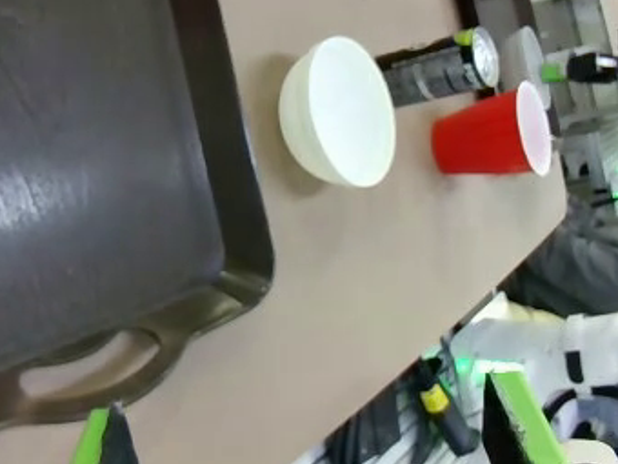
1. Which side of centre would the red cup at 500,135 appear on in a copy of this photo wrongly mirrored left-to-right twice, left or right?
right
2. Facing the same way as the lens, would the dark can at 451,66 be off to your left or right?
right
